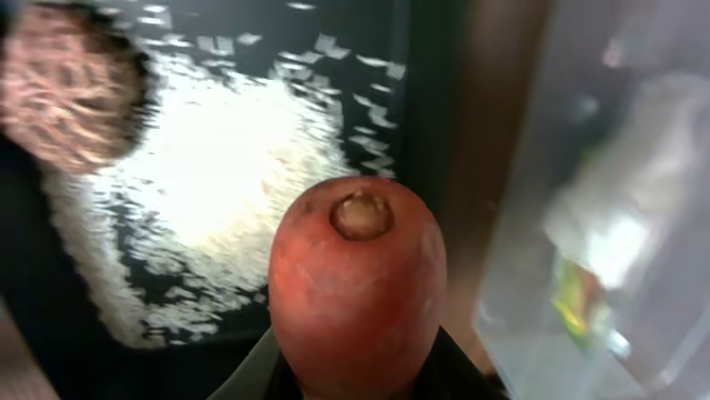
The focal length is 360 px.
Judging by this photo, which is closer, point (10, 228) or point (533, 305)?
point (10, 228)

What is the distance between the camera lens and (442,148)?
20.0cm

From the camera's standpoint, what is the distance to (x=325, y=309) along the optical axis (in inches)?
2.19

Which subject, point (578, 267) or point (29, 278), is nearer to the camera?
point (29, 278)

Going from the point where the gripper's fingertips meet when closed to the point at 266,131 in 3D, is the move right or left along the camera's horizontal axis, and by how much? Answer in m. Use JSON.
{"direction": "left", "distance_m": 0.043}

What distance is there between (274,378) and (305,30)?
0.468 ft

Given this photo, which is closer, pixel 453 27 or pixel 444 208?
pixel 453 27

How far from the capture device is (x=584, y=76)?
7.78 inches

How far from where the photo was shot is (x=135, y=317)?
0.210 metres

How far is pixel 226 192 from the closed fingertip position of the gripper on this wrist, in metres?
0.117

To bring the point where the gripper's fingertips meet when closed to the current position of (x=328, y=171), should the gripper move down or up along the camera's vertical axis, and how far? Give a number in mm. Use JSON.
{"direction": "up", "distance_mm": 49}

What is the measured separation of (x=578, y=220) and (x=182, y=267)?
236 millimetres

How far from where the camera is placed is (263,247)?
205 mm

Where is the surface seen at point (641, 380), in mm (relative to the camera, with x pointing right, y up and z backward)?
(199, -126, -250)

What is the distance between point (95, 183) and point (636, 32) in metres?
0.287

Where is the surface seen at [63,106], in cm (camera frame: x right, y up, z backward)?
(-10.9, 3.5, -13.2)

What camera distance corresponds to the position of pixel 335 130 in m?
0.181

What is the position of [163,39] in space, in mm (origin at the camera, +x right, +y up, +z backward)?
(-81, 67, -148)

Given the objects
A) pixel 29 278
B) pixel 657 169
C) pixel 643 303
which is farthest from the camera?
pixel 643 303

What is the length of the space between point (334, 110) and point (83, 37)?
10.1cm

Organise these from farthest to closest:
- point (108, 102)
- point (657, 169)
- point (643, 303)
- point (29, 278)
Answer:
1. point (643, 303)
2. point (657, 169)
3. point (29, 278)
4. point (108, 102)

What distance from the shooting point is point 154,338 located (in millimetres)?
220

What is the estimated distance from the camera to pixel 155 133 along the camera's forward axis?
0.539 ft

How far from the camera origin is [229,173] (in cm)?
18.0

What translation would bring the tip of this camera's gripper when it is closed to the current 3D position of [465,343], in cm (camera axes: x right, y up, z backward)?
(8.7, -8.2, -19.4)

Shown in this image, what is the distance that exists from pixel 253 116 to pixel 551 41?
156mm

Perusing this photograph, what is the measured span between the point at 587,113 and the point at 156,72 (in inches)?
8.98
